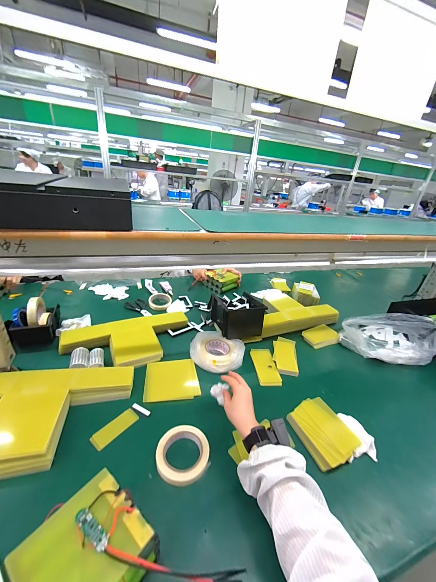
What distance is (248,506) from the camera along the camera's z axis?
0.443 metres

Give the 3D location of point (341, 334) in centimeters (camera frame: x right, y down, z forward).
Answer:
(49.2, 17.2, 92.7)

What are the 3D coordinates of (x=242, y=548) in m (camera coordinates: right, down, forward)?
(0.041, 0.430, 0.391)

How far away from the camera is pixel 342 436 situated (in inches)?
21.87

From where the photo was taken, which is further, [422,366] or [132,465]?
[422,366]

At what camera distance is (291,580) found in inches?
12.22

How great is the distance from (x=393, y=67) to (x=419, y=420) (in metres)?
1.071

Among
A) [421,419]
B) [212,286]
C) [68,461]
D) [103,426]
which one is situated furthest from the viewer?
[212,286]

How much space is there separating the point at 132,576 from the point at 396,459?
581 millimetres

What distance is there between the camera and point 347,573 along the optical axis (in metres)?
0.296

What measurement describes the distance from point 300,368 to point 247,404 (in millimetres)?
356

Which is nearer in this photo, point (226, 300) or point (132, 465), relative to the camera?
point (132, 465)

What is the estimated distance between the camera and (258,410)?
631 millimetres

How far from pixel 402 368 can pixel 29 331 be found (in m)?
1.281

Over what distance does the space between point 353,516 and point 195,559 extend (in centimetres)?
30.1

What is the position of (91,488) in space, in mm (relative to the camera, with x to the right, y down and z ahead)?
(-207, 322, 381)

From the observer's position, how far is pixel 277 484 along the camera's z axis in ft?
1.266

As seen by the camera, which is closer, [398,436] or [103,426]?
[103,426]

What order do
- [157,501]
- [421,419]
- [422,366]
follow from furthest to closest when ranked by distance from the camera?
[422,366] → [421,419] → [157,501]

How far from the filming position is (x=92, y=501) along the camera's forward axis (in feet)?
1.206

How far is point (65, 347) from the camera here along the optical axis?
73.8 centimetres

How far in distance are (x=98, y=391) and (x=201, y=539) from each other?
38.3 centimetres

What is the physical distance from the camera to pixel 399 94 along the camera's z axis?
29.11 inches
